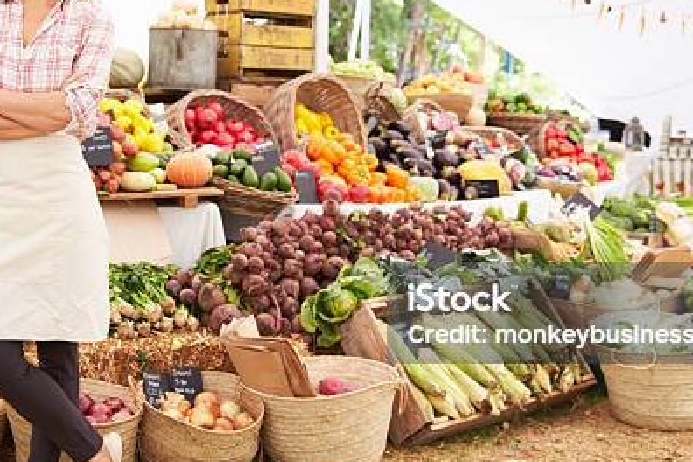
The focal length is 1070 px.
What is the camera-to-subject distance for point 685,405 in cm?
402

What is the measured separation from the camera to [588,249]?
4.95 metres

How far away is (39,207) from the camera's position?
2608mm

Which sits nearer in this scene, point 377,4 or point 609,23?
point 609,23

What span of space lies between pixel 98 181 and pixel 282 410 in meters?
1.46

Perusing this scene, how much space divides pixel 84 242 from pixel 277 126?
2943mm

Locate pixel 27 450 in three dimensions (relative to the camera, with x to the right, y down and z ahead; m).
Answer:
(-0.93, 0.64, 3.08)

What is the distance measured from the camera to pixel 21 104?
2535mm

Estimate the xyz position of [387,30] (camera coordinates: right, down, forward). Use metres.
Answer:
(0.88, -4.30, 22.85)

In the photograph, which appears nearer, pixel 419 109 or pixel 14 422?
pixel 14 422

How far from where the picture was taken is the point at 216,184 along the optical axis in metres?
4.63

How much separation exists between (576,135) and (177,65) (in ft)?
11.4

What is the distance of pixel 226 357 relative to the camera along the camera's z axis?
371 cm

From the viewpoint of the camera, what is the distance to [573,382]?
422 centimetres

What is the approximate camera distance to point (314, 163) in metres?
5.20

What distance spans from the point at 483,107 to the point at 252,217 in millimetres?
4009

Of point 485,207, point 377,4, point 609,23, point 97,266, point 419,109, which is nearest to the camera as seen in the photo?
point 97,266

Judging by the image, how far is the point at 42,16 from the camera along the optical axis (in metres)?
2.64

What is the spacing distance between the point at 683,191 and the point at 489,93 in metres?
3.52

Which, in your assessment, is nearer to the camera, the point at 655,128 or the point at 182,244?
the point at 182,244

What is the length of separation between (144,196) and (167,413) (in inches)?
53.6

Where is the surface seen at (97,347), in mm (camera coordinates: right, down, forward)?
(-811, 379, 3454)

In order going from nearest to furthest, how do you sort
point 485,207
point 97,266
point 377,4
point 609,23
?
point 97,266 → point 485,207 → point 609,23 → point 377,4
